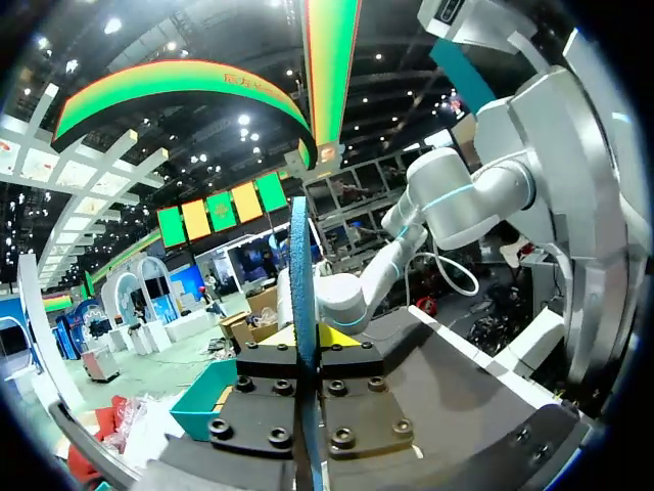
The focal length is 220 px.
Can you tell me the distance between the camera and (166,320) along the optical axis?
4.669 metres

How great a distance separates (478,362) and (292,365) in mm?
619

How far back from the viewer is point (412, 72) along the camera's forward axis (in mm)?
4402

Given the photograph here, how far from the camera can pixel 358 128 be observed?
6561mm

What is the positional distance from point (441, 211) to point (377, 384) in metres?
0.335

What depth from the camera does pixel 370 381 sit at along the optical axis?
74mm

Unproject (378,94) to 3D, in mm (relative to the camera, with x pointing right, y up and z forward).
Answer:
(1860, 4521, 5272)

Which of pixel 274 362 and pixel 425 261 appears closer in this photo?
pixel 274 362

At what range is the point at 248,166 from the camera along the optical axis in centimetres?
675.2

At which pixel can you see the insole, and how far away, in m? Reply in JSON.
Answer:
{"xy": [297, 271], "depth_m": 0.091}

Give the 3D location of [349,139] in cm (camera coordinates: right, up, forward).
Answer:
(112.9, 360.0, 688.0)

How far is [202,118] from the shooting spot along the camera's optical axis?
13.875ft

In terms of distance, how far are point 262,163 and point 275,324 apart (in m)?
5.707

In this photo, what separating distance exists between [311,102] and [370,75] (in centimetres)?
196.5

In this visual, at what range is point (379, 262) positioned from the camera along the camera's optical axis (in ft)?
1.740

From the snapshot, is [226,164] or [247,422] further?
[226,164]

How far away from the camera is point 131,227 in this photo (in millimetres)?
6102

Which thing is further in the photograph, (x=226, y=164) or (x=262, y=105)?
(x=226, y=164)
